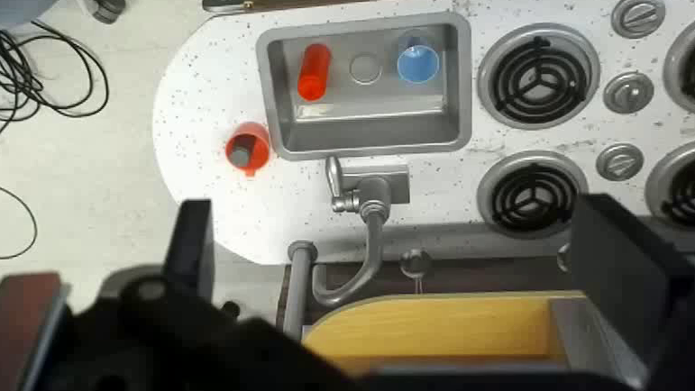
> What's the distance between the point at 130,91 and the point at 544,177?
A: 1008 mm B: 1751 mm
A
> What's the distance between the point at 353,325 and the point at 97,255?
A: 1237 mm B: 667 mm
A
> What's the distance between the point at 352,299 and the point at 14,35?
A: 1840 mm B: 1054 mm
B
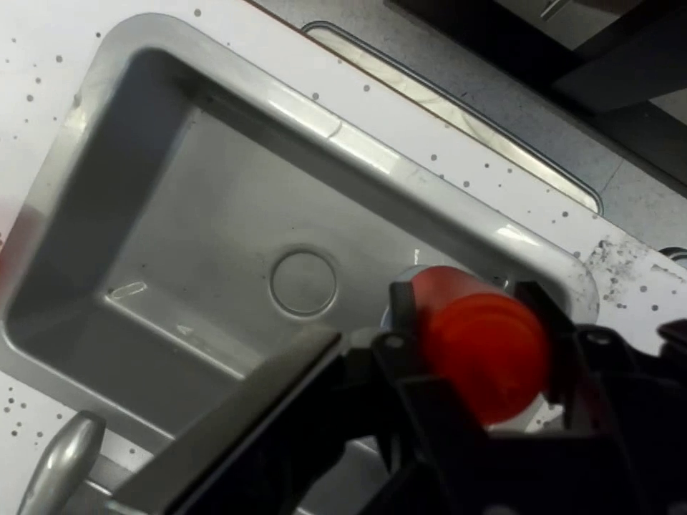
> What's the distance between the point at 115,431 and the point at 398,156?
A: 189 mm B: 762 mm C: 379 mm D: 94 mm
A
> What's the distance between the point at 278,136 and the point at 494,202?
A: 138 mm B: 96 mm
A
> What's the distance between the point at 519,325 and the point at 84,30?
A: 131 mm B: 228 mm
B
